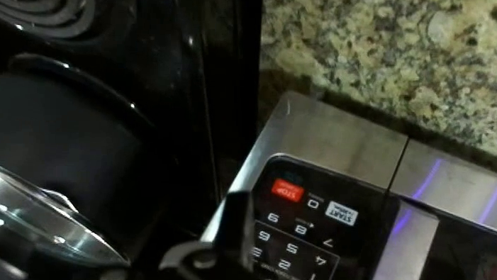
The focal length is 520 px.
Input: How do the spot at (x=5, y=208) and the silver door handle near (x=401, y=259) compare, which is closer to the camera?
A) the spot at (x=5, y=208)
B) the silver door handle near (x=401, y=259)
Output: B
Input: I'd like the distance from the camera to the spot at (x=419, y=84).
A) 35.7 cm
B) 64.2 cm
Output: A
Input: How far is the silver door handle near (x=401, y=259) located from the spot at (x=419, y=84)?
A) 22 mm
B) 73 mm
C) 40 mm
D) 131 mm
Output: D
